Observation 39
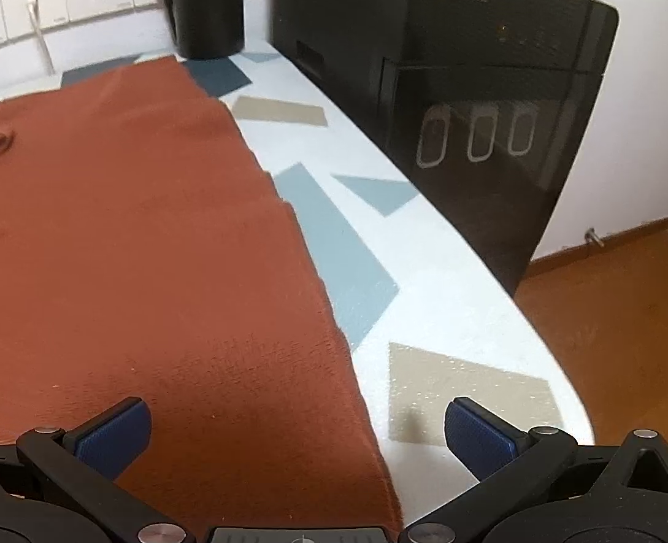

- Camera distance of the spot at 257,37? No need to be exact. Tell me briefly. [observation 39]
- 59cm, roughly.
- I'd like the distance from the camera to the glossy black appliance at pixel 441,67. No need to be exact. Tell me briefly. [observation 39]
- About 37cm.
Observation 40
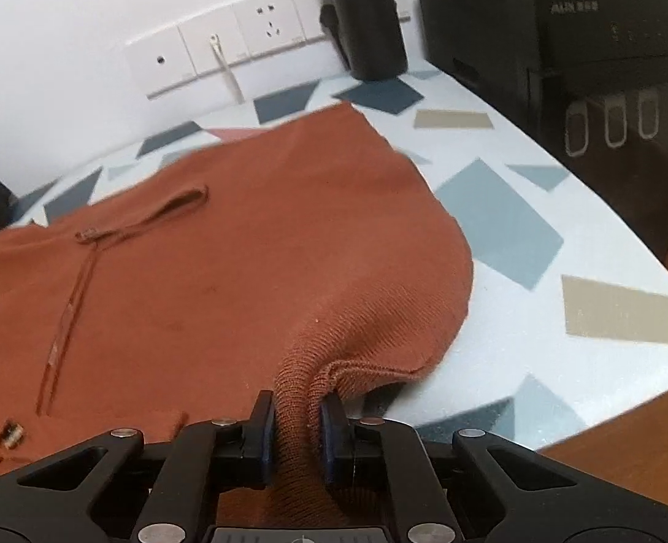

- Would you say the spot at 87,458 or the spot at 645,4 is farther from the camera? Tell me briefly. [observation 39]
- The spot at 645,4 lies farther out.
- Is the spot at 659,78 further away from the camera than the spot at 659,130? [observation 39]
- No
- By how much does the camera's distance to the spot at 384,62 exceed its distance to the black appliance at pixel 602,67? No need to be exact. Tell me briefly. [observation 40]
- 19cm.
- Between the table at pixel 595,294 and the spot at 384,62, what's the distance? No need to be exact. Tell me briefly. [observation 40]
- About 47cm, straight-line.
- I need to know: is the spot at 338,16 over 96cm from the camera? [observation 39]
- No
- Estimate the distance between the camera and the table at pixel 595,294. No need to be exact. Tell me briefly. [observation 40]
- 27cm from the camera.
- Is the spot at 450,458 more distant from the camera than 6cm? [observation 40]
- Yes
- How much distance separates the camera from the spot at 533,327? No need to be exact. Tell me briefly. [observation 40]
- That's 26cm.
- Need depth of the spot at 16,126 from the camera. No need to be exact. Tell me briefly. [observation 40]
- It's roughly 61cm from the lens.
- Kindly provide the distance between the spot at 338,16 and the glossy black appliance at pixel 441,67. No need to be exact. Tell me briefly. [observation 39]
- They're about 12cm apart.
